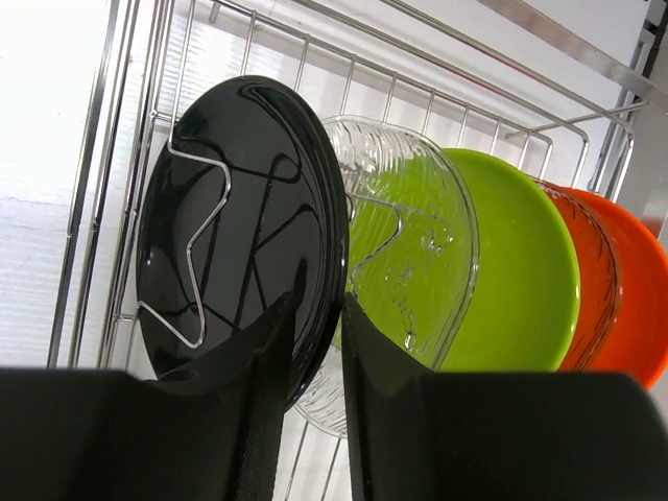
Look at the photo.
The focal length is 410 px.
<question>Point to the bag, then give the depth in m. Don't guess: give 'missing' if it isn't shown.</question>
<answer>missing</answer>
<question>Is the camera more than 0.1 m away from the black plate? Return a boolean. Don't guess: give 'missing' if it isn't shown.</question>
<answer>True</answer>
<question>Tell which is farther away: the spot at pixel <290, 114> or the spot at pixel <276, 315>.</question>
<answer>spot at pixel <290, 114></answer>
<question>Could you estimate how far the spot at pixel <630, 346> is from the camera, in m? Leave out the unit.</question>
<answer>0.23</answer>
